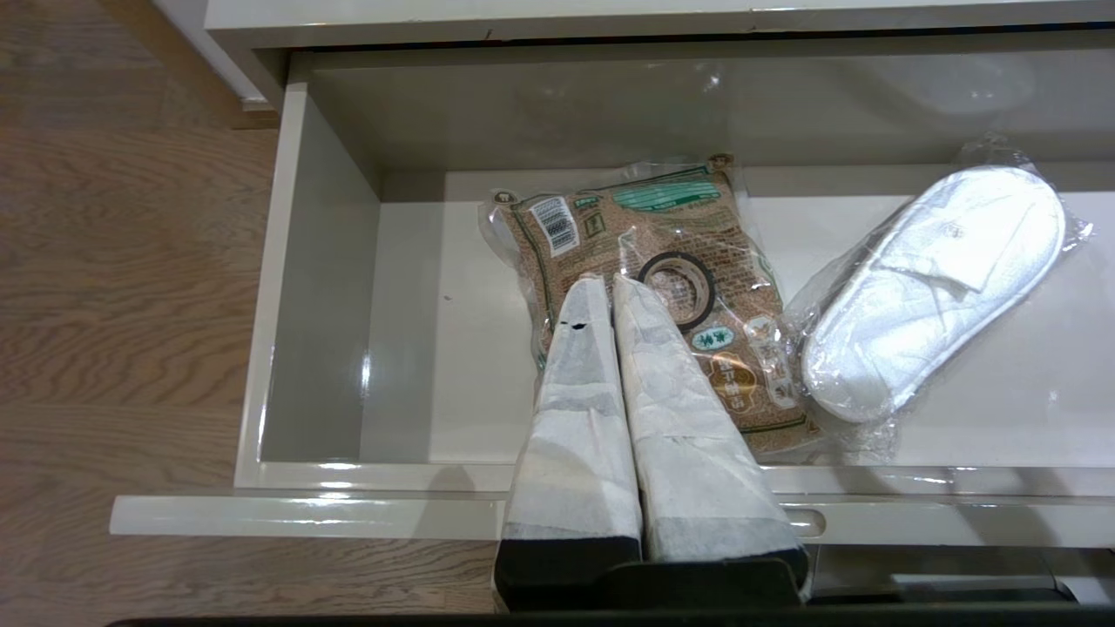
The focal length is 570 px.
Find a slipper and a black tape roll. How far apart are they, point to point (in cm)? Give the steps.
Slipper: pixel (965, 249), depth ≈ 45.1 cm
Black tape roll: pixel (679, 262), depth ≈ 45.6 cm
Offset across the image ≈ 22.9 cm
Depth offset = 45.6 - 45.1 = 0.5 cm
Total distance = √(offset across the image² + depth offset²) = √(22.9² + 0.5²) = 22.9 cm
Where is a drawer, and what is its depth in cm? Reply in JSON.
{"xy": [388, 399], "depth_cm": 49.3}
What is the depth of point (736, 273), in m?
0.457
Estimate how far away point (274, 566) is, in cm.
84.7
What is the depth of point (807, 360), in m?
0.442
